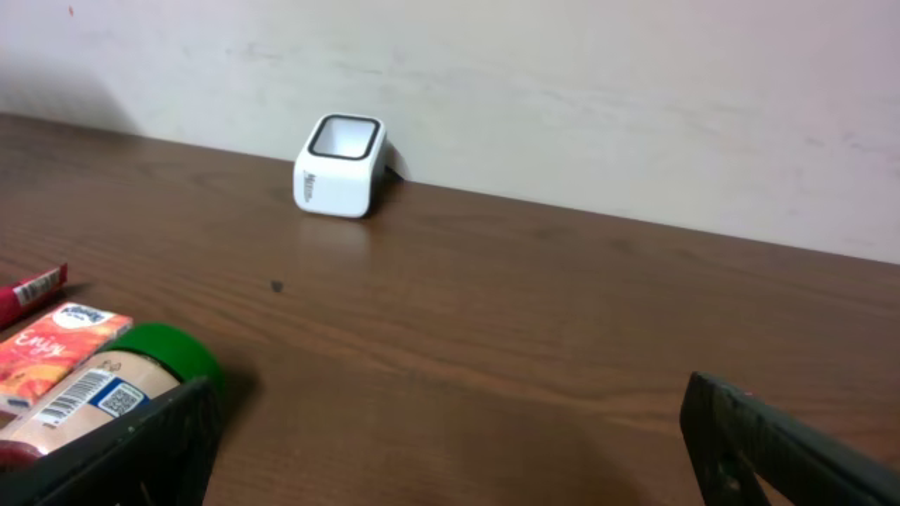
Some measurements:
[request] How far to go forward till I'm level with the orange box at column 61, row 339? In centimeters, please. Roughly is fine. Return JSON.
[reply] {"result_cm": 16}
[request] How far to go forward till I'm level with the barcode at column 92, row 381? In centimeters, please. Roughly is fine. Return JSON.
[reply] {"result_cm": 10}
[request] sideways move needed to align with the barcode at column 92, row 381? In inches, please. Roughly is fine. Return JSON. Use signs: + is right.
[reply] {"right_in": -7}
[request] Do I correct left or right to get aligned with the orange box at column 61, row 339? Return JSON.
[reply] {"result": "left"}
